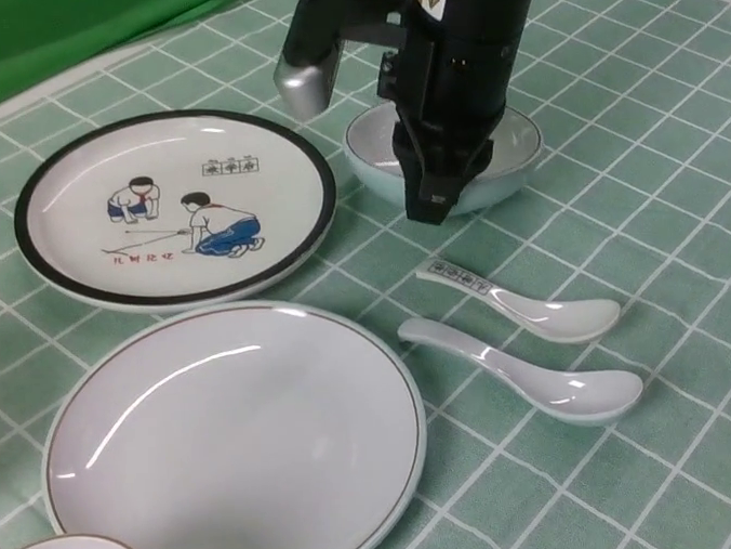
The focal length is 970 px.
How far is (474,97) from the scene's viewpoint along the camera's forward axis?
50.0 centimetres

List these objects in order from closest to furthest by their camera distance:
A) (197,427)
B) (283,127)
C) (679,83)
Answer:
(197,427), (283,127), (679,83)

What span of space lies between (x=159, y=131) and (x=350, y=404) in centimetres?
26.6

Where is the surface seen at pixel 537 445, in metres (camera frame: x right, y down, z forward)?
(0.089, 0.089, 0.501)

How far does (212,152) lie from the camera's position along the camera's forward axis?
672 mm

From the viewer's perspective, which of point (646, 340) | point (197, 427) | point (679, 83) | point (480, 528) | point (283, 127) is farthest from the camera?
point (679, 83)

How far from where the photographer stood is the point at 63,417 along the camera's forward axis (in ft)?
1.631

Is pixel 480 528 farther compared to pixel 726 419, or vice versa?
pixel 726 419

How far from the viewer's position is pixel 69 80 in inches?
29.39

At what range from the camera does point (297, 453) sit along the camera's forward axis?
0.493 metres

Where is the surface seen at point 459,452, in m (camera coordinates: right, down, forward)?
(0.048, 0.091, 0.499)

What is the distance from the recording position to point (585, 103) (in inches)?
28.62

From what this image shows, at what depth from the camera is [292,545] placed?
454 mm

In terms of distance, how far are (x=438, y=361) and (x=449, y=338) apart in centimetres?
1.4

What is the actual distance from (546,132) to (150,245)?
11.35 inches

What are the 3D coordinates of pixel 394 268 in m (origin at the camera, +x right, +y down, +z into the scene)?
(0.018, -0.004, 0.598)

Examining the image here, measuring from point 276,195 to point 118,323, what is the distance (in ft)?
0.436

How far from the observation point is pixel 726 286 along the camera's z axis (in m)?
0.582

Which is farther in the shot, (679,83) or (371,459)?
(679,83)

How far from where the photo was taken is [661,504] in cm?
47.3

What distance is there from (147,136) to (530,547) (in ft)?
1.246

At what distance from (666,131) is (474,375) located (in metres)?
0.280

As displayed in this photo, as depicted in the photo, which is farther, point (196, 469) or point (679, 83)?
point (679, 83)
